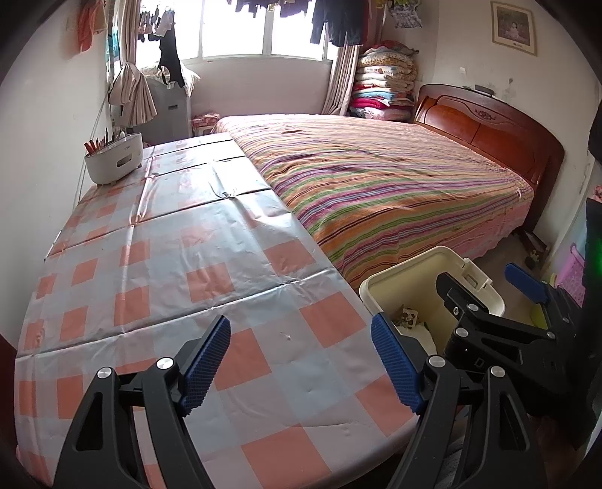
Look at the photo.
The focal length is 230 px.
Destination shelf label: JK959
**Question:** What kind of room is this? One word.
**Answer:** Bedroom

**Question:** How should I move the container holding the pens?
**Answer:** Keep it upright and move it slowly so nothing spills out.

**Question:** I want the depth gap: how far behind the spot at pixel x=264, y=301 is the spot at pixel x=491, y=224 in centimetres?
**Answer:** 49.3 centimetres

**Question:** How far back from the lens is the spot at pixel x=323, y=140 in centimetres?
**Answer:** 80.1 centimetres

**Question:** 60 centimetres: is the checked tablecloth at x=158, y=271 farther than that from the camera?
**Answer:** no

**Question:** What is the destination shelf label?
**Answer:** It's JK959

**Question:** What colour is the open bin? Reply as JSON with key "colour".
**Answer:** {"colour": "cream"}

